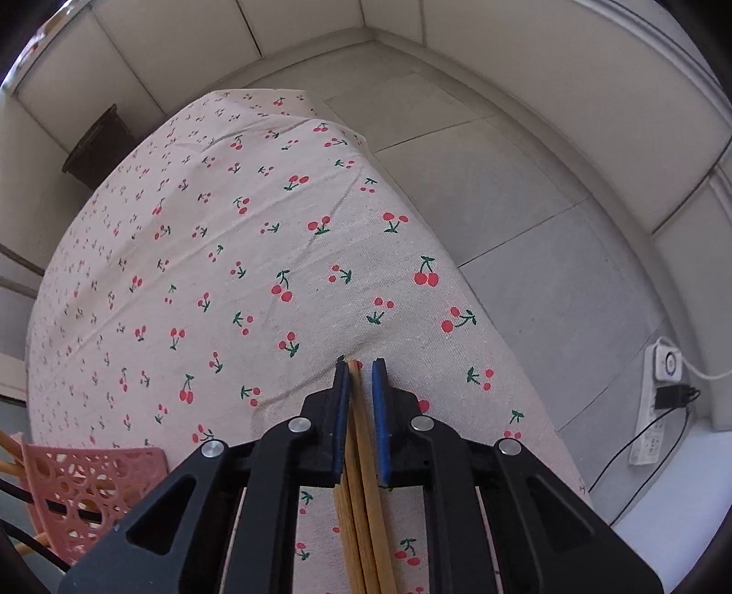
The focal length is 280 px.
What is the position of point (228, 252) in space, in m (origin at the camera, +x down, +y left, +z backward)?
(-0.031, 0.083, -0.162)

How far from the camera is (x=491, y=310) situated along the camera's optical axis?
38.0 cm

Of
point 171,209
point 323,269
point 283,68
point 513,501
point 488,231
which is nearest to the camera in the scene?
point 513,501

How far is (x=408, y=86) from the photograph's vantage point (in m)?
0.59

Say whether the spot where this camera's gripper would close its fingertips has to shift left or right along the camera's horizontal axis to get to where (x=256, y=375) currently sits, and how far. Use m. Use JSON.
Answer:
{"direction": "left", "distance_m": 0.055}

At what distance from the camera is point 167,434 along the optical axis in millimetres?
130

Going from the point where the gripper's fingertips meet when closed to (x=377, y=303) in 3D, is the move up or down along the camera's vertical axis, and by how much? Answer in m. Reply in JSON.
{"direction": "up", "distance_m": 0.036}

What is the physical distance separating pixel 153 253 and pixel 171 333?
7.4 cm

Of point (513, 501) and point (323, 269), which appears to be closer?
point (513, 501)

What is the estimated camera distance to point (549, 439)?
0.10 meters

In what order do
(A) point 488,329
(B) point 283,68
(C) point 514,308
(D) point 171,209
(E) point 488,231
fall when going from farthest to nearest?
(B) point 283,68, (E) point 488,231, (C) point 514,308, (D) point 171,209, (A) point 488,329

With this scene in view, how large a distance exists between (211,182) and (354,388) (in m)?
0.19

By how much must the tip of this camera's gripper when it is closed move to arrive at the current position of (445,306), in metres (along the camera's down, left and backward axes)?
(-0.034, -0.039, -0.001)

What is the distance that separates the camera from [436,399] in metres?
0.12

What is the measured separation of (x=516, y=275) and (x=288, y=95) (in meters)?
0.41

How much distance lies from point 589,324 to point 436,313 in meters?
0.39

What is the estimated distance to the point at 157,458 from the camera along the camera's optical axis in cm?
11.8

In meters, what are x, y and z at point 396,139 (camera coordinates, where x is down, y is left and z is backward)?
(-0.343, -0.074, -0.519)

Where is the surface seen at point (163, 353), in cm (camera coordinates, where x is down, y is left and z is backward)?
(3.3, 12.9, -14.8)

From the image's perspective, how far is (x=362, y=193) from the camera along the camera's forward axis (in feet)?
0.52

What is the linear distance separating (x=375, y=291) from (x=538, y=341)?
1.110 ft

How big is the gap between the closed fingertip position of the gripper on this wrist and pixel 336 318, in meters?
0.03

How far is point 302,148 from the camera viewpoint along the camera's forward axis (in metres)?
0.18

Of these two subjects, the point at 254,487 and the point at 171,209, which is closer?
the point at 254,487

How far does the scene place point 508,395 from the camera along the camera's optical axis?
0.11m

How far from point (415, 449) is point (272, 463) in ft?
0.12

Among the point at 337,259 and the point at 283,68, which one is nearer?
the point at 337,259
